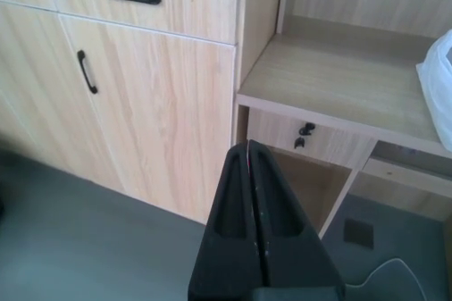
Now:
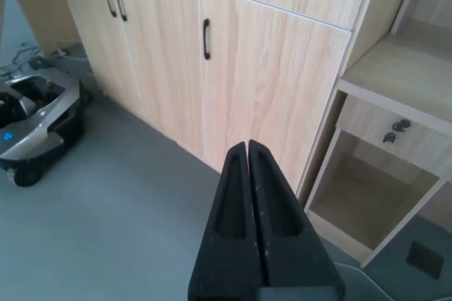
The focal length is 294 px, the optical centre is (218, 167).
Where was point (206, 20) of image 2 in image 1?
[80, 51]
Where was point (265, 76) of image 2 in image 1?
[162, 101]
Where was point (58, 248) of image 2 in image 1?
out of view
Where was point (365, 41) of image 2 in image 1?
[253, 49]
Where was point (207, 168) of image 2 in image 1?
[133, 200]
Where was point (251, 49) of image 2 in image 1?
[139, 76]
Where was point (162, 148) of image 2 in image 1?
[77, 191]
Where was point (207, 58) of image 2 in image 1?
[94, 92]
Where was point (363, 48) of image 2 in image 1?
[253, 56]
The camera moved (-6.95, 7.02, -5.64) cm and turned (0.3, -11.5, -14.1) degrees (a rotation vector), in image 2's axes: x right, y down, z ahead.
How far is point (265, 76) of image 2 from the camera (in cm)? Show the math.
In image 1: (162, 101)
Lens distortion: small
With the camera's turn undone = (162, 101) rotated by (-0.3, 11.5, 14.1) degrees = (238, 99)
Shift in x = 238 - 265 = -27 px
Pixels from centre = 238 - 218 = 20 px
Depth = (focal length * move right - pixels from centre * move ahead) / shift = (294 * (-6.95) - 20 * (-5.64)) / (-27) = (-2043.3 - (-112.8)) / (-27) = -1930.5 / (-27) = 71.5 cm
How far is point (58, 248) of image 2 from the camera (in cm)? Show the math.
In image 1: out of view, so can't triangulate
Depth by eye: about 95.4 cm
